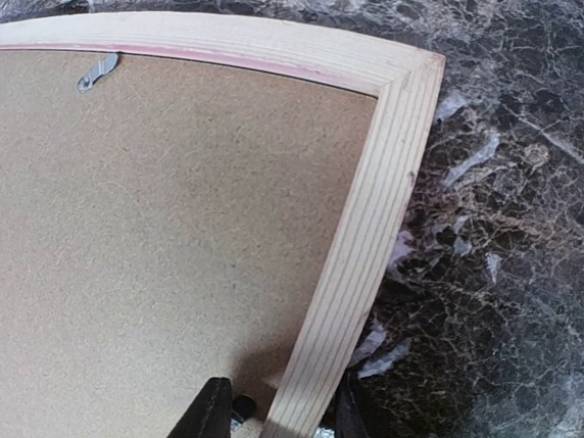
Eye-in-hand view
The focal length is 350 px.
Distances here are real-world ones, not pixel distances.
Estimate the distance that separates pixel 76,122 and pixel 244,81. 7.4 centimetres
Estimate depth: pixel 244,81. 10.4 centimetres
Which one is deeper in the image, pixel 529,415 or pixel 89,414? pixel 89,414
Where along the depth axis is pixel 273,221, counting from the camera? 10.3 centimetres
